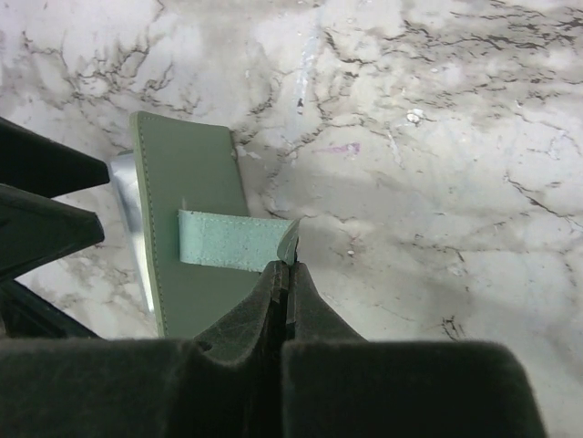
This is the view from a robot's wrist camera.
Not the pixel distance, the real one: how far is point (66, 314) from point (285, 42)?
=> 29.4 centimetres or so.
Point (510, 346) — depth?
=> It's about 17.2 centimetres away.
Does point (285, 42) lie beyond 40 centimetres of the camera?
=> No
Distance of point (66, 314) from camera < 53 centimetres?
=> Yes
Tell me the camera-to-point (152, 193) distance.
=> Looks like 16.4 centimetres.
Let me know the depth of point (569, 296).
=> Close to 15.8 centimetres.
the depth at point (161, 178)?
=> About 17.1 centimetres from the camera.
